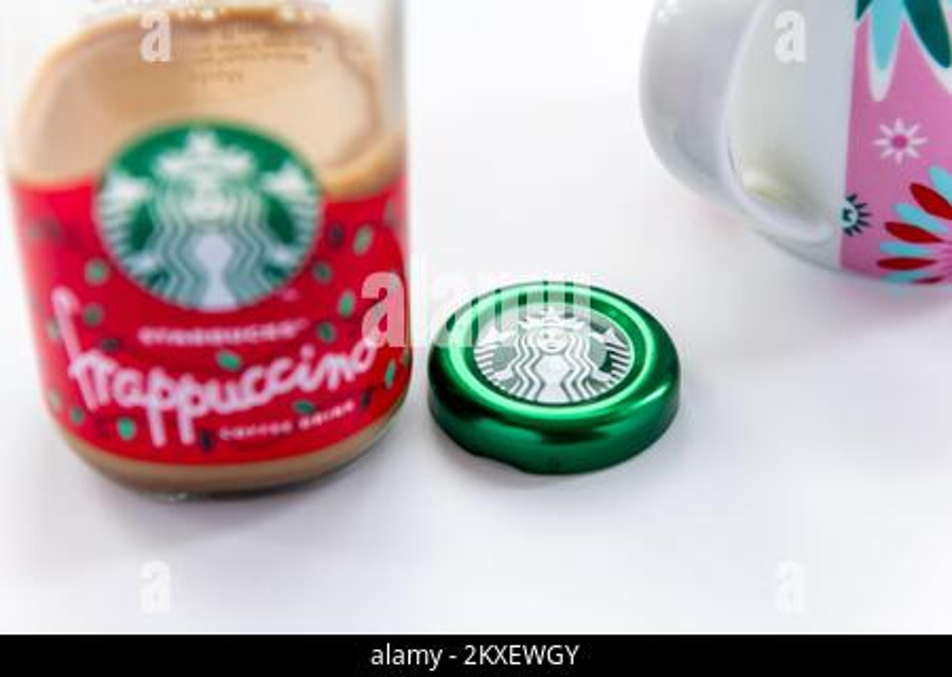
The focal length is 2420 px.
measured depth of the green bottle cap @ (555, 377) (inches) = 16.7
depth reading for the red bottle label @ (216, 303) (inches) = 14.9
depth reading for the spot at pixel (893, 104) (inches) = 16.9
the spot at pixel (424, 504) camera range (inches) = 16.2
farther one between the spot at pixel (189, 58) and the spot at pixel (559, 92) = spot at pixel (559, 92)
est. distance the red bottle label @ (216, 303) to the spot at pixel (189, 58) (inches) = 2.1
